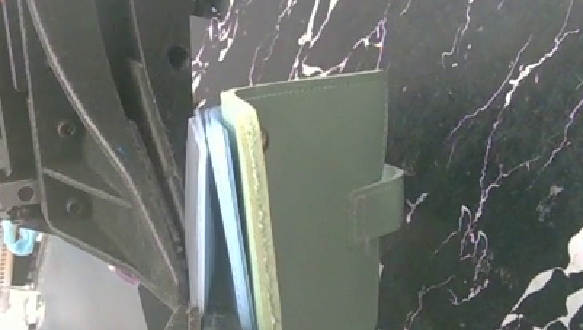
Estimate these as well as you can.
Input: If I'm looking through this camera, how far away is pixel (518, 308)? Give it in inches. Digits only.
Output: 9.1
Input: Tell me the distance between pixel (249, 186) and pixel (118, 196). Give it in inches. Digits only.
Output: 3.3
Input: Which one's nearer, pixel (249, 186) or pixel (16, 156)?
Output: pixel (249, 186)
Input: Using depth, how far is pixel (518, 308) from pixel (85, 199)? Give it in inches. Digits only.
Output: 6.3
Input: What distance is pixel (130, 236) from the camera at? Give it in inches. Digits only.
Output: 7.9
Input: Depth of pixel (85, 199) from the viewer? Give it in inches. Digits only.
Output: 8.7
